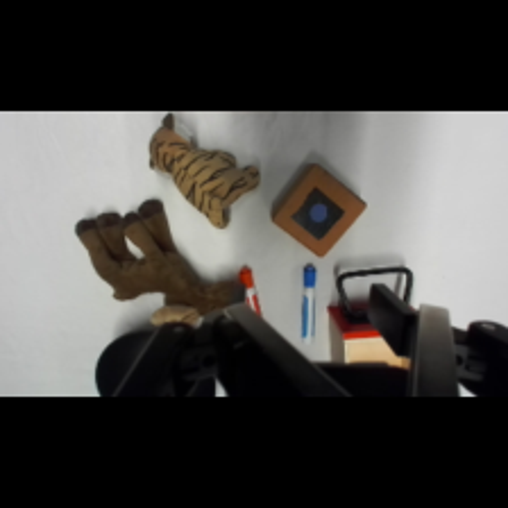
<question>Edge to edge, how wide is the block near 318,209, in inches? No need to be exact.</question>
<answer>The block near 318,209: about 4 in.</answer>
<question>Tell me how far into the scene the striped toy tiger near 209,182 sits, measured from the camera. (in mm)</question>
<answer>Estimated at 306 mm.</answer>
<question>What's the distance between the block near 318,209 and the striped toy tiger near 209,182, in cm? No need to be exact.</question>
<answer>I'd say 14 cm.</answer>
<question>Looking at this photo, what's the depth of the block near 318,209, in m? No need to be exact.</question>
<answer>Looks like 0.35 m.</answer>
